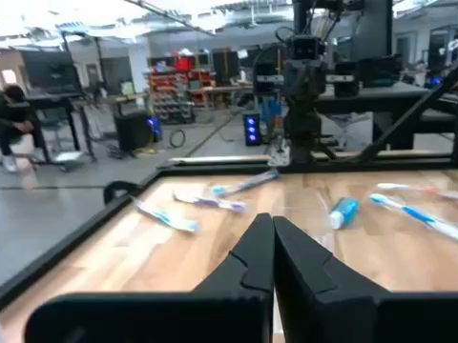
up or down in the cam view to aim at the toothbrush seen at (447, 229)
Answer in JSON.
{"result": "down"}
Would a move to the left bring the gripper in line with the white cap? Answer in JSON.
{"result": false}
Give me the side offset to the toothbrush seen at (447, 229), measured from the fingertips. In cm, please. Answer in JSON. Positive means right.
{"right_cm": 22.9}
